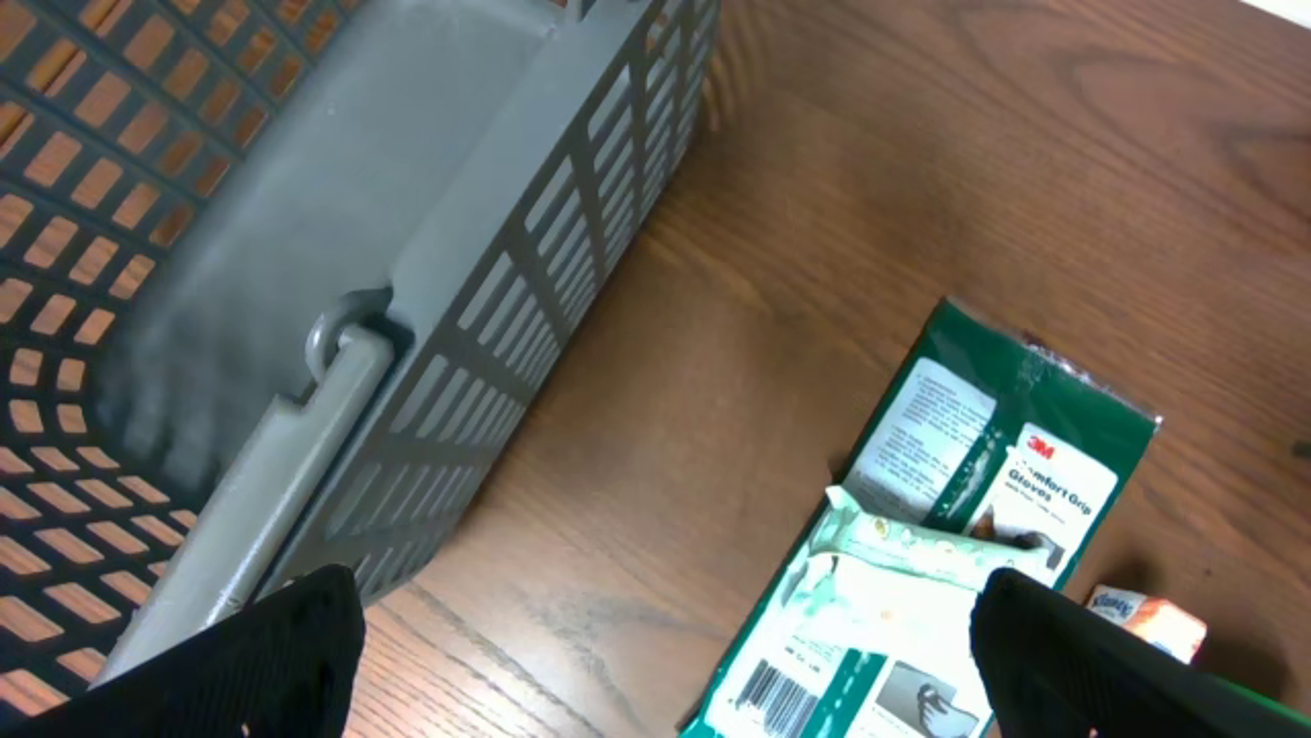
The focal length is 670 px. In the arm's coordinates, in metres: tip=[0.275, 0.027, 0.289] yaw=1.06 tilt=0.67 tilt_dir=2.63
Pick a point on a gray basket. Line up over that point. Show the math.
Gray basket: pixel (330, 234)
Going straight down, the gripper lands at: (658, 539)
Offset right in the image: about -0.203 m
Offset up in the image: about 0.178 m
Image right, in the arm's axes = (cos(yaw), sin(yaw)) = (cos(1.06), sin(1.06)) = (0.489, 0.872)
Image up, in the arm's axes = (-sin(yaw), cos(yaw)) = (-0.872, 0.489)
Move = offset right * image right + offset up * image up = -0.203 * (0.489, 0.872) + 0.178 * (-0.872, 0.489) = (-0.254, -0.090) m
Goal = tip + move = (0.275, 0.027) + (-0.254, -0.090) = (0.021, -0.063) m
Length of the move = sqrt((-0.254)^2 + (-0.090)^2) = 0.269 m
Already lined up (within 0.02 m)? 0.269 >= 0.02, so no
